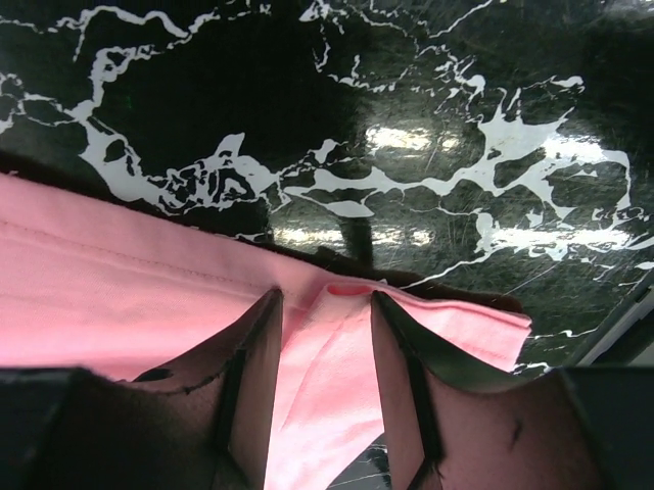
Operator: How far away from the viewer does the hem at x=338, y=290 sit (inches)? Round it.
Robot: Around 6 inches.
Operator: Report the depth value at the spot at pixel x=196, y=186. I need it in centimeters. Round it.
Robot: Around 12 centimeters.
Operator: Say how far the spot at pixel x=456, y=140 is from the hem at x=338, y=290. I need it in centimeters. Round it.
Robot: Around 7 centimeters.
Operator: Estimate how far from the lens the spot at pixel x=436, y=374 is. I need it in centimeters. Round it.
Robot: Around 7 centimeters.
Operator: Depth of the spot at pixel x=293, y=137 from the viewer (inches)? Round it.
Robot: Around 4 inches.
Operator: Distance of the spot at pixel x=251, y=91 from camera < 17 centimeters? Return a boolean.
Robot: True
